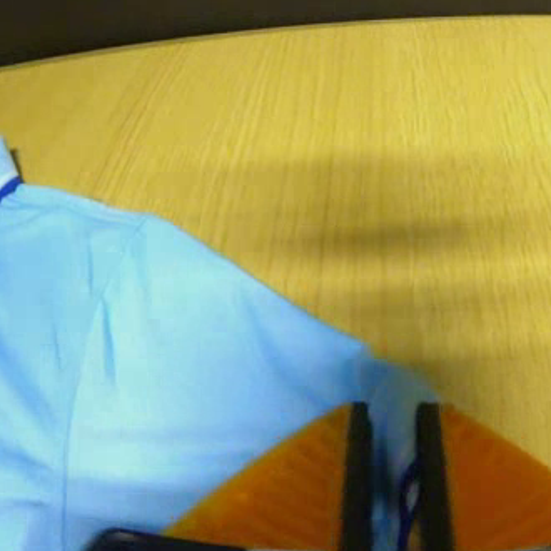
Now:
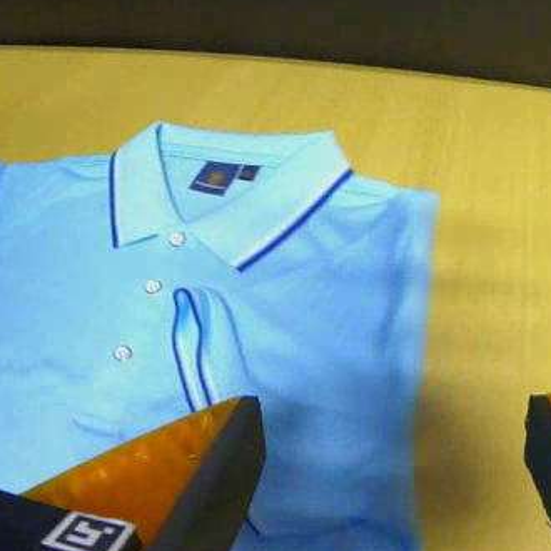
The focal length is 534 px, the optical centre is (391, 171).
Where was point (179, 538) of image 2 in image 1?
on the gripper
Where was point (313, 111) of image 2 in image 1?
[8, 115]
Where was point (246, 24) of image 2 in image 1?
out of view
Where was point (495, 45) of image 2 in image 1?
out of view
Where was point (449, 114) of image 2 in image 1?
[152, 83]
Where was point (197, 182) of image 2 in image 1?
out of view
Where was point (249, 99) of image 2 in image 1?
out of view
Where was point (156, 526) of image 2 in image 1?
on the gripper
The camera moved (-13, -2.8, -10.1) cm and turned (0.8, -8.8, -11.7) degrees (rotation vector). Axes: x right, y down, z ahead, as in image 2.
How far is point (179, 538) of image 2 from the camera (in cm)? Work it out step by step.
In image 1: it moves with the camera, so can't triangulate
Depth ≈ 6.9 cm
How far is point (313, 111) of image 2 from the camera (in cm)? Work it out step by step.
In image 1: (8, 115)
Lens distortion: too large to triangulate
Depth ≈ 42.3 cm
